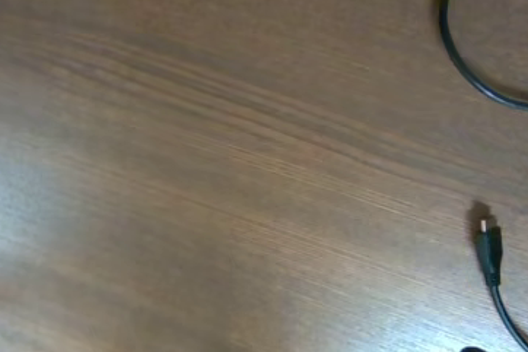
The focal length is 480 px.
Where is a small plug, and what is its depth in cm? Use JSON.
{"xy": [489, 249], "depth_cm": 34.8}
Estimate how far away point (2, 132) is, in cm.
42.1
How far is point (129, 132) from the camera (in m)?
0.396
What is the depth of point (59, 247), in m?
0.430
